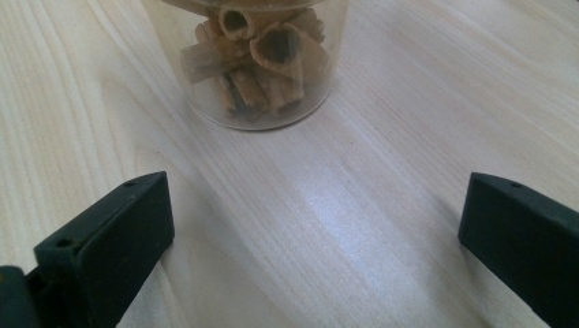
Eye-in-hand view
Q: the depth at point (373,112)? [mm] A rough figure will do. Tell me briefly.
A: Measured from the camera, point (373,112) is 118 millimeters away.
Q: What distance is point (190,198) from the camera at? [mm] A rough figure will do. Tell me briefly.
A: Point (190,198) lies at roughly 102 millimeters from the camera.
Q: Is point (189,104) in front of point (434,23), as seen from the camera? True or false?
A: true
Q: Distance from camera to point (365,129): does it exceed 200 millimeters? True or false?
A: false
